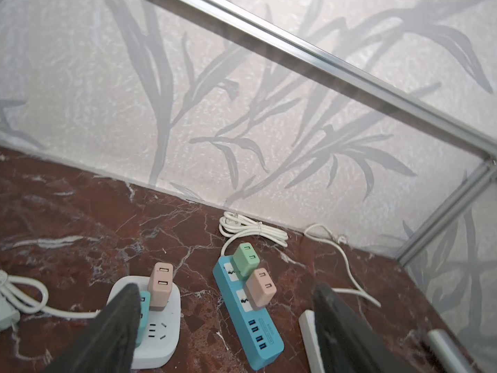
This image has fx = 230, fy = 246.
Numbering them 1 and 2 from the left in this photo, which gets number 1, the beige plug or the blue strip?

the beige plug

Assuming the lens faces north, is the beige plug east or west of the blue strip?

west

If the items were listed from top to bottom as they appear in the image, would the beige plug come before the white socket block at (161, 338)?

yes

